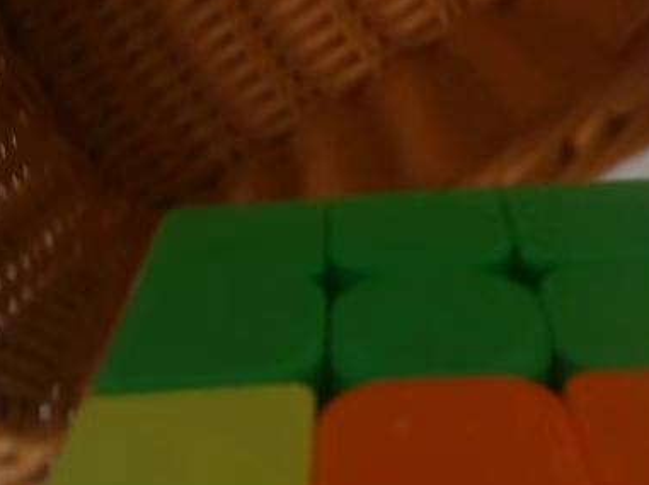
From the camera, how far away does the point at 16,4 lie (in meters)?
0.274

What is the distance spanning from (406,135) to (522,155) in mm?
45

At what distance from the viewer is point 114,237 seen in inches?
10.36

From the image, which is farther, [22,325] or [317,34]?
[317,34]

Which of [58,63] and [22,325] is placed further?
[58,63]

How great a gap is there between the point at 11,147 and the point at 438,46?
4.34 inches

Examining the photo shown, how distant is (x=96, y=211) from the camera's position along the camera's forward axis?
26.8 cm

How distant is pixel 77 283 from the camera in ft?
0.792

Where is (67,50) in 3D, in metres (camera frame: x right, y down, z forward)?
(-0.068, -0.051, 0.274)

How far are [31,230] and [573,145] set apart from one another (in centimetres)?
12.9

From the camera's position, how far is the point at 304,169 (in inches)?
9.79

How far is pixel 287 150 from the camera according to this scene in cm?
26.5

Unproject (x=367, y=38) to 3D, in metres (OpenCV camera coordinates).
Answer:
(0.011, -0.054, 0.269)

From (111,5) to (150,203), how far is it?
0.053 m

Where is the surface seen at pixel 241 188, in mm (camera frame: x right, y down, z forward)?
(-21, -14, 263)

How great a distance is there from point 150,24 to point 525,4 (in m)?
0.098

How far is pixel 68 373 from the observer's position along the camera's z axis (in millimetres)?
216

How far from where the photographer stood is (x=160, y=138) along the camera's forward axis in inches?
10.87

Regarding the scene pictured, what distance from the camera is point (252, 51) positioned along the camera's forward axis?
0.890 ft

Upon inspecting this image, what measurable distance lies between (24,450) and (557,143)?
114 mm

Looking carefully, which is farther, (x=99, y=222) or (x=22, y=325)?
(x=99, y=222)
